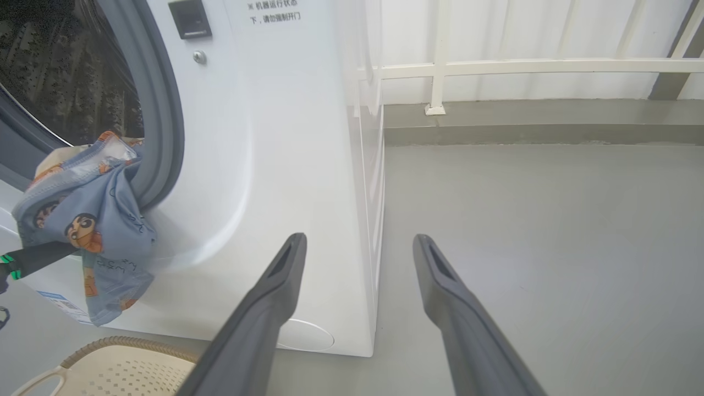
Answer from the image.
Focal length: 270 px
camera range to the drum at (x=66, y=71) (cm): 40.9
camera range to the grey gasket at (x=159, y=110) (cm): 20.1
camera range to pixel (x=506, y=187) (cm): 72.8
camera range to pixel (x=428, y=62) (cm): 86.7
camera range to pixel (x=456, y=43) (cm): 83.3
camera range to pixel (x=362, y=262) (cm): 26.1
